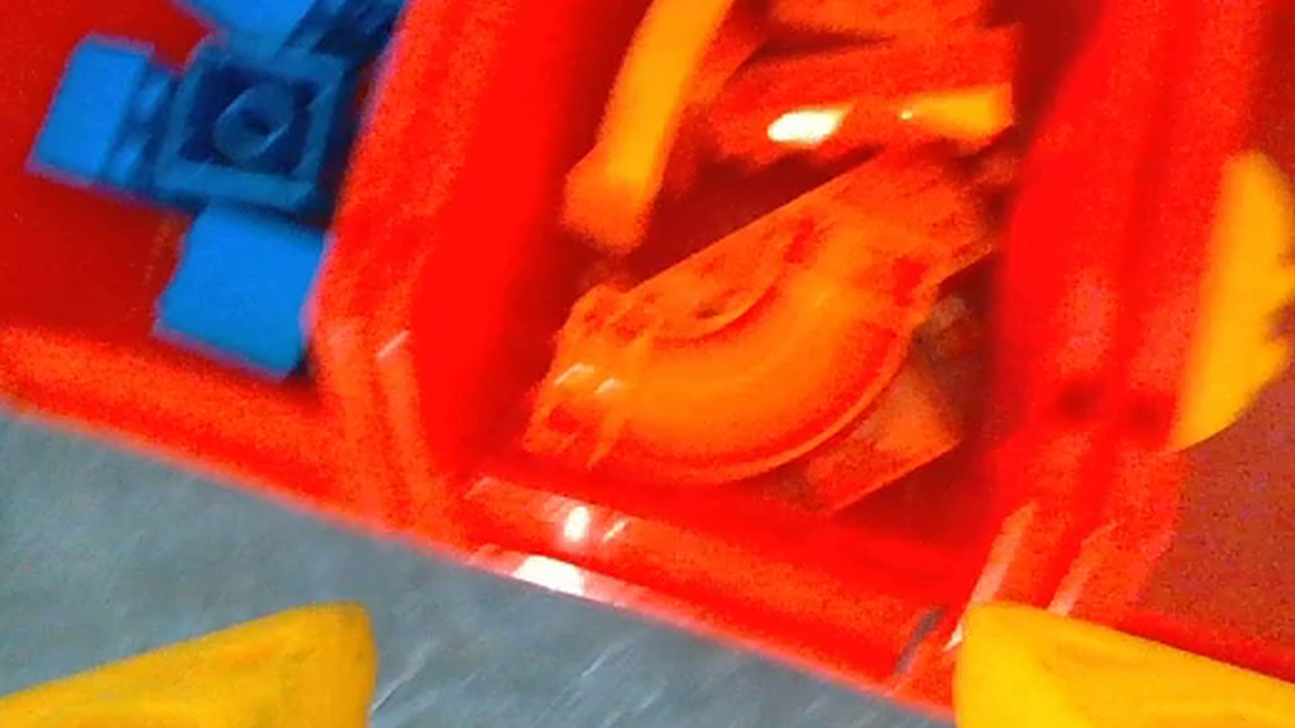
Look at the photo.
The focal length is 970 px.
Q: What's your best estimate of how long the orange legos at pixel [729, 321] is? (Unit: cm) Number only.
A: 10.7
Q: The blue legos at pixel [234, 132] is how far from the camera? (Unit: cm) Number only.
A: 22.0
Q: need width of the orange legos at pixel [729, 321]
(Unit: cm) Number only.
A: 5.0
